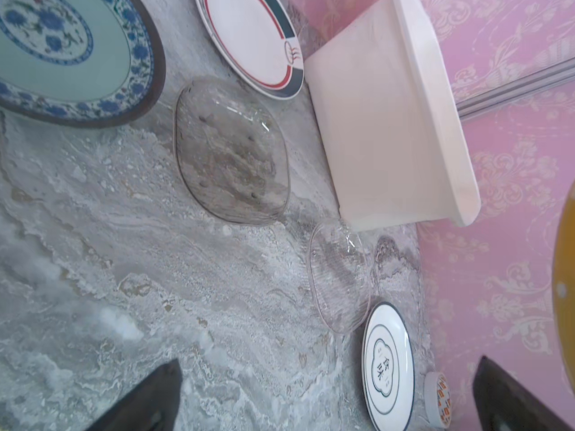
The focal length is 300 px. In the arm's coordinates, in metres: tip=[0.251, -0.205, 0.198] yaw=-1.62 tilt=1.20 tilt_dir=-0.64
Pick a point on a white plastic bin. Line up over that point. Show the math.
White plastic bin: pixel (377, 76)
Spot straight below the gripper: (81, 365)
Gap right in the picture ≈ 0.220 m
Gap up in the picture ≈ 0.334 m
Picture right, in the arm's axes = (cos(yaw), sin(yaw)) = (cos(-1.62), sin(-1.62)) = (-0.049, -0.999)
Picture up, in the arm's axes = (-sin(yaw), cos(yaw)) = (0.999, -0.049)
Move = gap right × picture right + gap up × picture up = 0.220 × (-0.049, -0.999) + 0.334 × (0.999, -0.049) = (0.323, -0.236) m
Target = tip + move = (0.251, -0.205) + (0.323, -0.236) = (0.574, -0.441) m
Distance to move = √(0.323² + (-0.236)²) = 0.400 m
Lined up before moving (within 0.02 m)? 0.400 ≥ 0.02, so no
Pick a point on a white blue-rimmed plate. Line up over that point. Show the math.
White blue-rimmed plate: pixel (386, 361)
Spot straight below the gripper: (81, 365)
Gap right in the picture ≈ 0.416 m
Gap up in the picture ≈ -0.011 m
Picture right, in the arm's axes = (cos(yaw), sin(yaw)) = (cos(-1.62), sin(-1.62)) = (-0.049, -0.999)
Picture up, in the arm's axes = (-sin(yaw), cos(yaw)) = (0.999, -0.049)
Move = gap right × picture right + gap up × picture up = 0.416 × (-0.049, -0.999) + (-0.011) × (0.999, -0.049) = (-0.031, -0.415) m
Target = tip + move = (0.251, -0.205) + (-0.031, -0.415) = (0.220, -0.620) m
Distance to move = √((-0.031)² + (-0.415)²) = 0.416 m
Lined up before moving (within 0.02 m)? 0.416 ≥ 0.02, so no
